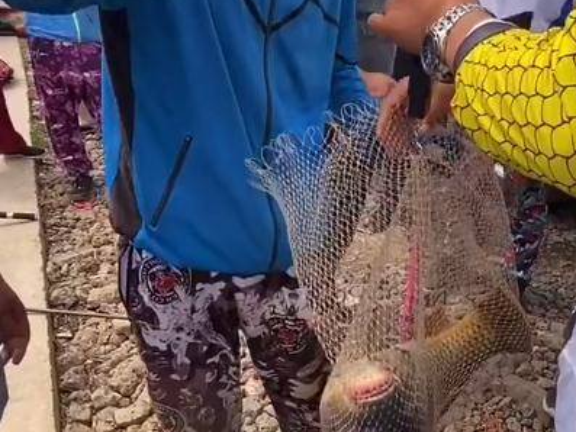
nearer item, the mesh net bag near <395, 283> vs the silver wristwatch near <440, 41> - the silver wristwatch
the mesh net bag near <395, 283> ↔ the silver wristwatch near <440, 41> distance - 19.3 inches
